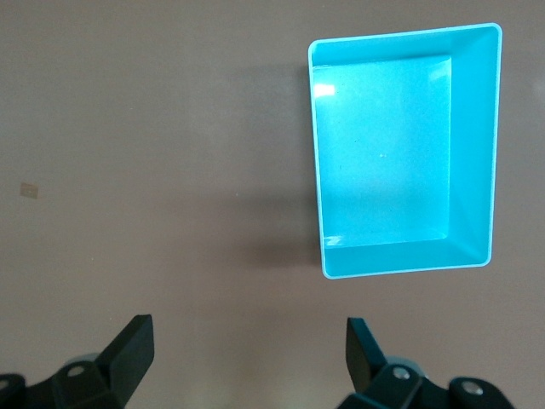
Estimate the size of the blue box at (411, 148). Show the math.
Actual size ~ 31.7 cm
Endpoints: (404, 32), (419, 269)
Apparent size = sqrt((419 - 404)**2 + (269 - 32)**2) = 237 px
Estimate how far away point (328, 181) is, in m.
0.540
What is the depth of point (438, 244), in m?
0.539
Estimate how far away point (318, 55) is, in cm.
45.7
